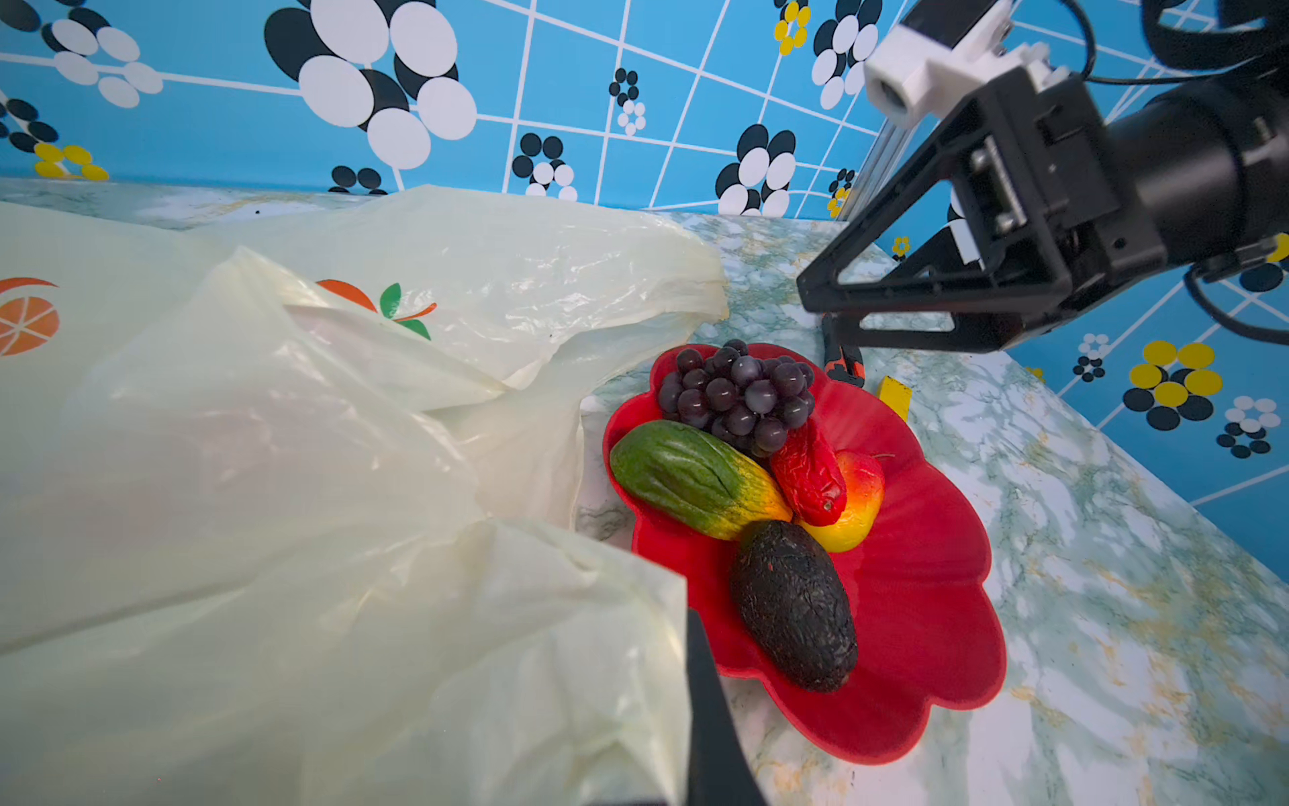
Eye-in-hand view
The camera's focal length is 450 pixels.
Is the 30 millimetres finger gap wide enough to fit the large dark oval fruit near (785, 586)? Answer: Nope.
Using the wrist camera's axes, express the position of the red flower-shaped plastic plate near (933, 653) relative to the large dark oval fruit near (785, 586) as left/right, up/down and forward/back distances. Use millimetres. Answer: Right by 81 millimetres, down by 38 millimetres, forward by 10 millimetres.
